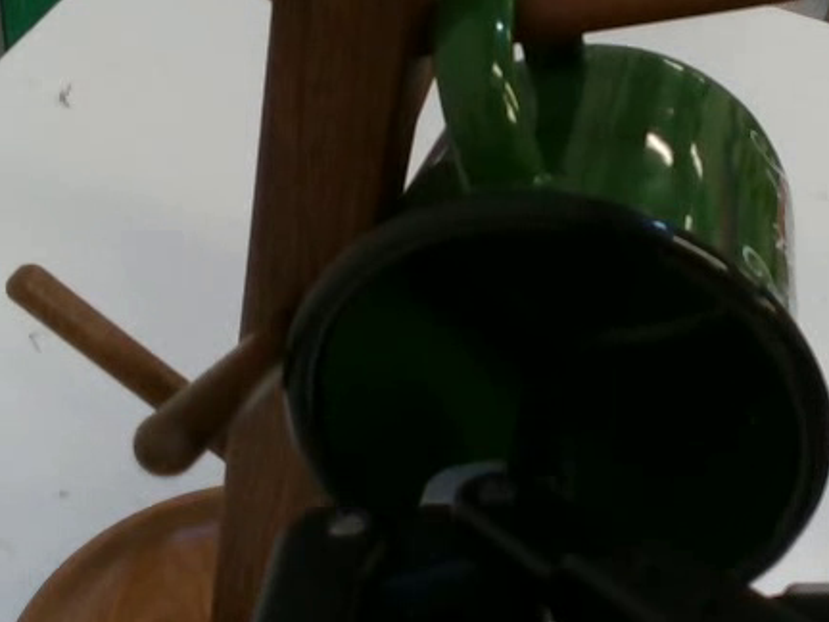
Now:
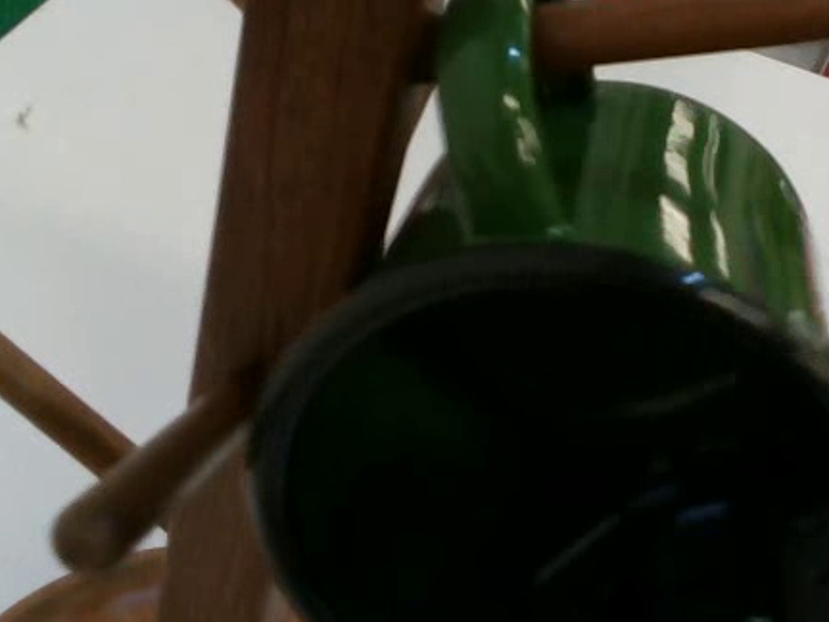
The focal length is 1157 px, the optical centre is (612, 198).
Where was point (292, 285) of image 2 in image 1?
[325, 234]
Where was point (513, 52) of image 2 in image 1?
[500, 27]
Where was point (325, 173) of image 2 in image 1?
[348, 137]
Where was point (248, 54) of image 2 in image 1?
[278, 38]
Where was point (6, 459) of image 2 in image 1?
[70, 412]
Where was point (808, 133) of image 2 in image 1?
[814, 79]
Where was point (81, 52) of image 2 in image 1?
[113, 31]
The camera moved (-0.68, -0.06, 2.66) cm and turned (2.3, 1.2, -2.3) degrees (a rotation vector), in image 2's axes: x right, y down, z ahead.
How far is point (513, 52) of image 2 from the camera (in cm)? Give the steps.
Same point in image 1: (500, 27)
Lens distortion: small
Without the rotation = (500, 27) rotated by (-2.3, -1.2, 2.3) degrees = (482, 69)
Disparity in x = 482 − 513 = -31 px
Pixels from centre = 482 − 612 = -130 px
Depth = (focal length × move right − pixels from centre × move ahead) ÷ disparity = (1157 × (-0.68) − (-130) × 2.66) ÷ (-31) = (-786.76 − (-345.8)) ÷ (-31) = -440.96 ÷ (-31) = 14.2 cm
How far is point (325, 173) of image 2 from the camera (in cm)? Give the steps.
Same point in image 1: (348, 137)
Lens distortion: small
Without the rotation = (348, 137) rotated by (-2.3, -1.2, 2.3) degrees = (325, 172)
Disparity in y = 172 − 173 = -1 px, too small to triangulate
Depth ≈ 16.6 cm
